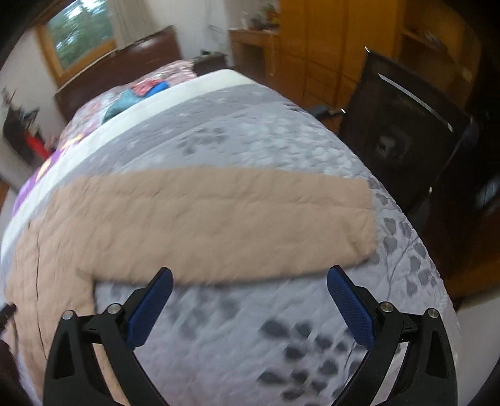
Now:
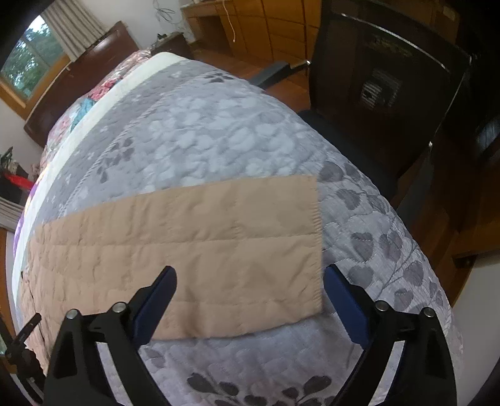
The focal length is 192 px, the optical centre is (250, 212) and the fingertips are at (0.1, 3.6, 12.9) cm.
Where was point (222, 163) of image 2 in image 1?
[308, 164]
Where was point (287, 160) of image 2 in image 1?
[348, 172]
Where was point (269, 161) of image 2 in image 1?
[338, 170]
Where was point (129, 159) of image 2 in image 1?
[222, 143]
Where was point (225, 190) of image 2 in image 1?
[315, 178]
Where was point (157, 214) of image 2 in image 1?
[265, 182]
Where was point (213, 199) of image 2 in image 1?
[309, 181]
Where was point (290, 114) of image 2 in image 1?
[346, 146]
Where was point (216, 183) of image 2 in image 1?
[308, 173]
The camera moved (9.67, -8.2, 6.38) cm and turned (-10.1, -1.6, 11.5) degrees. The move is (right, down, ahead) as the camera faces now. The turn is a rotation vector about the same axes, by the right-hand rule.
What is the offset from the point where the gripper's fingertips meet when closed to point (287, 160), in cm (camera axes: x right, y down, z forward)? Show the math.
Match in image 1: (348, 172)
Lens distortion: too large to triangulate
Estimated depth ≈ 16.3 cm
Right of the camera ≈ 3.2 cm
Down from the camera ≈ -4.6 cm
From the fingertips = (right, down, depth) - fingertips = (3.2, -4.6, 16.3) - (0.1, 3.6, 12.9) = (3.1, -8.2, 3.4) cm
Between the fingers? no
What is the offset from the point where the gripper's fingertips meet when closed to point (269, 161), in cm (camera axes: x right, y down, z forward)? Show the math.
Match in image 1: (338, 170)
Lens distortion: too large to triangulate
Estimated depth ≈ 16.5 cm
Right of the camera = (x - centre x) * depth / focal length = (269 - 250) * 16.5 / 192 = 1.6 cm
Down from the camera = (y - centre y) * depth / focal length = (161 - 212) * 16.5 / 192 = -4.4 cm
From the fingertips = (right, down, depth) - fingertips = (1.6, -4.4, 16.5) - (0.1, 3.6, 12.9) = (1.5, -8.0, 3.6) cm
Between the fingers? no
